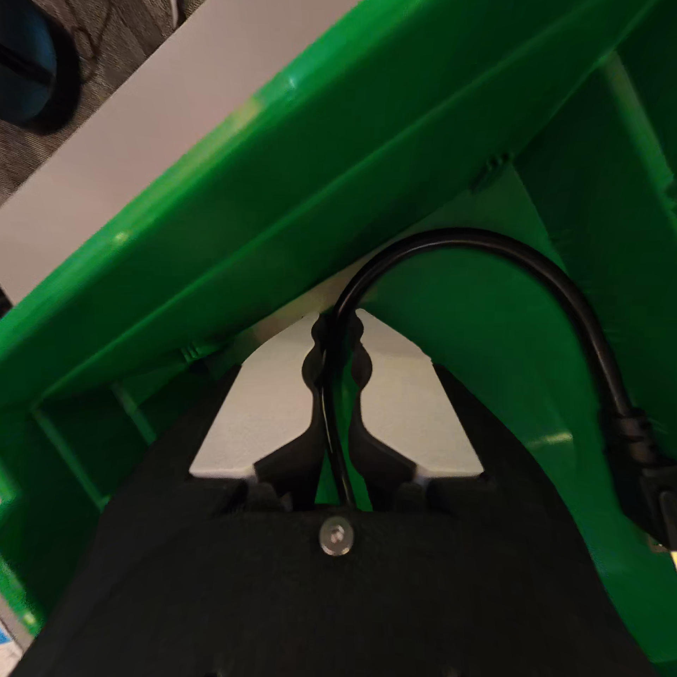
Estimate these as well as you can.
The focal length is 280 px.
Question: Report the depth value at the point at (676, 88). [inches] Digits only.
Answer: 2.5

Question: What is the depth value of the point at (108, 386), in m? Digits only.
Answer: 0.119

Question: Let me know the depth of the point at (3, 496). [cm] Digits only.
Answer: 8.3

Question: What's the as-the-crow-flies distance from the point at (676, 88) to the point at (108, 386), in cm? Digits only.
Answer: 19.7

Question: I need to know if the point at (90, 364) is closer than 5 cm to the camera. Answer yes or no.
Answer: No.

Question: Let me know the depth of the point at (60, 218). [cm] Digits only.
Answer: 16.9

